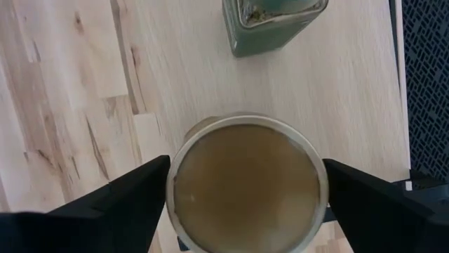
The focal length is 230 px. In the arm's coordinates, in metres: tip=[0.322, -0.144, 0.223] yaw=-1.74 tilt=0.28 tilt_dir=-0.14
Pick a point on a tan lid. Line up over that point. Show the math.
Tan lid: at (247, 184)
Going straight down, the gripper lands at: (247, 167)
Gap right in the picture ≈ -0.002 m
Gap up in the picture ≈ 0.000 m
Picture right, in the arm's axes = (cos(yaw), sin(yaw)) = (cos(-1.74), sin(-1.74)) = (-0.168, -0.986)
Picture up, in the arm's axes = (-sin(yaw), cos(yaw)) = (0.986, -0.168)
Move = gap right × picture right + gap up × picture up = -0.002 × (-0.168, -0.986) + 0.000 × (0.986, -0.168) = (0.000, 0.002) m
New position = tip + move = (0.322, -0.144) + (0.000, 0.002) = (0.322, -0.142) m
Length of the move = √(0.000² + 0.002²) = 0.002 m
Lined up already (within 0.02 m)? 0.002 < 0.02, so yes
